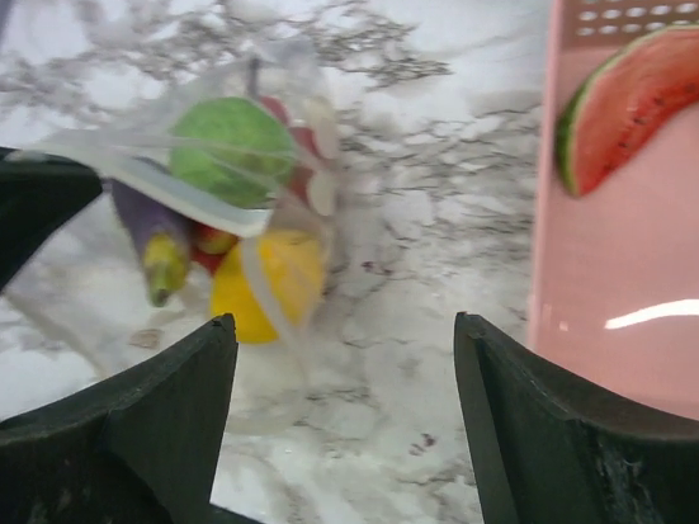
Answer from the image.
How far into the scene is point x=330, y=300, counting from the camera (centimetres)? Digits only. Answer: 39.6
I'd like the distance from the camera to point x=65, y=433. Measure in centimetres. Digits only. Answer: 6.8
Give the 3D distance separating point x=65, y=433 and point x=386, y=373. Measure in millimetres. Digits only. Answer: 314
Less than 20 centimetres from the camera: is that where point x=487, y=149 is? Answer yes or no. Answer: no
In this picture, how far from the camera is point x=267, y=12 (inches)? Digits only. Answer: 18.7
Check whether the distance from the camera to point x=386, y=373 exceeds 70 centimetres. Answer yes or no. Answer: no
